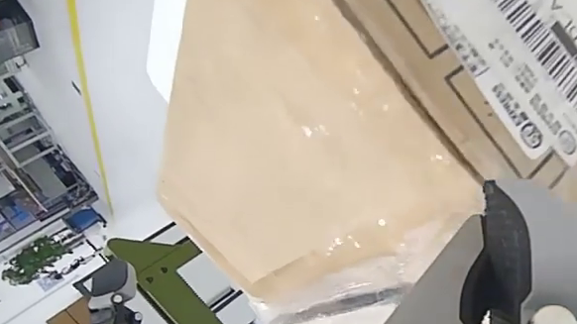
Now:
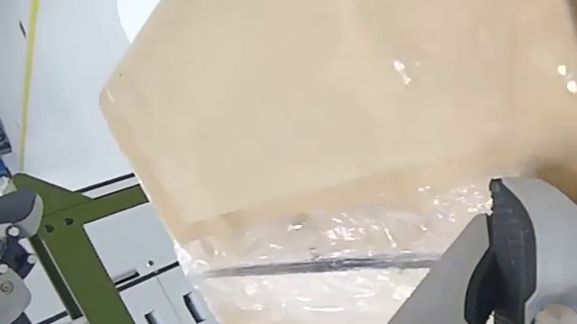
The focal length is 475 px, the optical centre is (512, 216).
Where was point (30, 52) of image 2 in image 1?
[89, 107]
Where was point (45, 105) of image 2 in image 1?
[116, 152]
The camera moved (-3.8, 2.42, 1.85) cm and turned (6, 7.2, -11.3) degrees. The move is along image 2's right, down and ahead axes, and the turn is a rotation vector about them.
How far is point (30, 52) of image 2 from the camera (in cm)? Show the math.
In image 1: (89, 107)
Lens distortion: too large to triangulate
Depth ≈ 314.8 cm
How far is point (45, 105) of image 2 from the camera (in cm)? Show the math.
In image 1: (116, 152)
Lens distortion: too large to triangulate
Depth ≈ 336.5 cm
